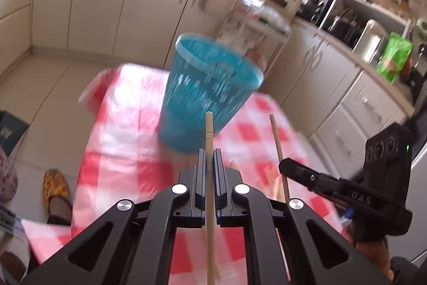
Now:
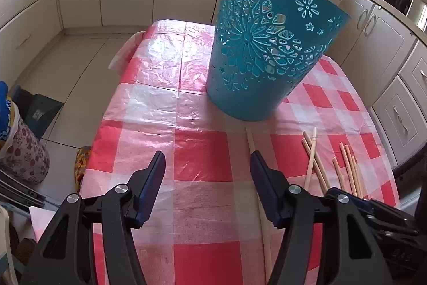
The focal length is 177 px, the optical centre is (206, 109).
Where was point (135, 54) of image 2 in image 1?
[105, 97]
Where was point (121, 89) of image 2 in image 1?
[97, 127]
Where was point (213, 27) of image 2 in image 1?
[165, 76]
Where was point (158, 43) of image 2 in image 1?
[122, 89]
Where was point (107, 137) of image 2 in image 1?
[91, 163]
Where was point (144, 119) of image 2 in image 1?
[115, 151]
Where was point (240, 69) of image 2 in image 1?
[180, 121]
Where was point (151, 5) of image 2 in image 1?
[114, 36]
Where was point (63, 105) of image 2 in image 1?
[29, 125]
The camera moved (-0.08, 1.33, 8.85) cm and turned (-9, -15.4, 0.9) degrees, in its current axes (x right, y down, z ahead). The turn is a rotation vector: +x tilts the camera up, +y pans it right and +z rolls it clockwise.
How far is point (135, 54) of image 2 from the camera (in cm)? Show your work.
In image 1: (105, 97)
Lens distortion: too large to triangulate
Depth: about 24.5 cm
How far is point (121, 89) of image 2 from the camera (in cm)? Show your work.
In image 1: (97, 127)
Lens distortion: too large to triangulate
Depth: about 19.5 cm
